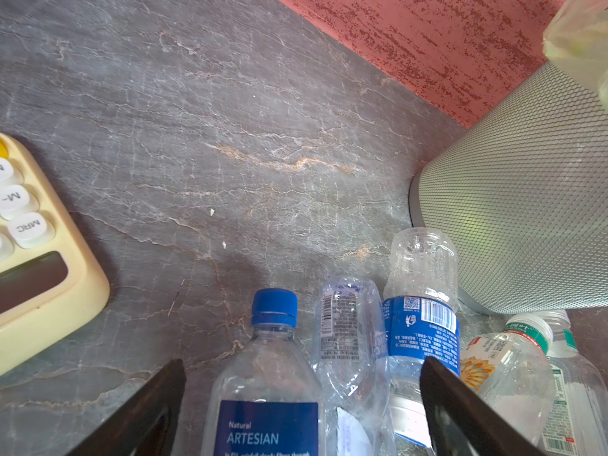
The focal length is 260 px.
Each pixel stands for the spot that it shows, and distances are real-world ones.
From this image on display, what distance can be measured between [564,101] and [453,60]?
317 millimetres

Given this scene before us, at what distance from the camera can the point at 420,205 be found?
12.56 inches

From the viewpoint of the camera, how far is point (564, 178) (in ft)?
0.678

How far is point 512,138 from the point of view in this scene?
0.764ft

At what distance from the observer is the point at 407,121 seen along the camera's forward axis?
16.79 inches

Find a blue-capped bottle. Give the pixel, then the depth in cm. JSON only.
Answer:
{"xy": [268, 375], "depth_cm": 13.5}

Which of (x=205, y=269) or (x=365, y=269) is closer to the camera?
(x=205, y=269)

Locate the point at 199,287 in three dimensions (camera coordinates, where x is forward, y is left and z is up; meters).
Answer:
(0.192, 0.078, -0.042)

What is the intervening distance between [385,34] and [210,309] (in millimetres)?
488

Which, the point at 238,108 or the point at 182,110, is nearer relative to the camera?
the point at 182,110

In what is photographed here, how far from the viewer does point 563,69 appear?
0.599ft

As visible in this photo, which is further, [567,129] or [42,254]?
[567,129]

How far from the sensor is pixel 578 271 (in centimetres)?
22.7

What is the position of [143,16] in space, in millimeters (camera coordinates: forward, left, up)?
(267, 169, 208)

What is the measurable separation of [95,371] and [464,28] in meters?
0.597

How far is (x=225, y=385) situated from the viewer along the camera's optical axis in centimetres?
13.1

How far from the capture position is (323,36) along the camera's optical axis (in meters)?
0.413

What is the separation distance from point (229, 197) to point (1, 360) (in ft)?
0.519
